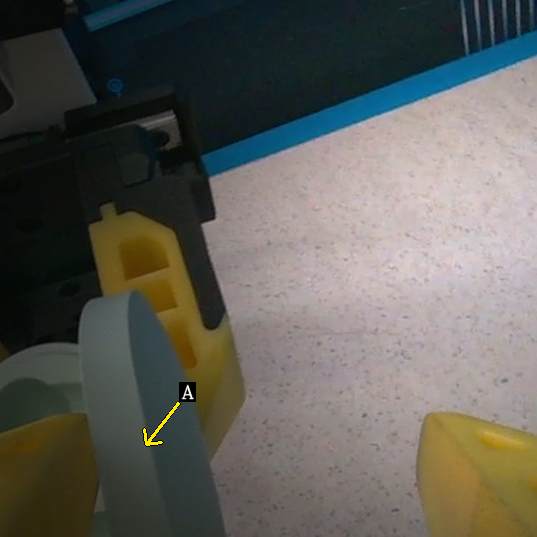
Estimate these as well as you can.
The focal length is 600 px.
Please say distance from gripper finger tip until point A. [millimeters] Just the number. 20
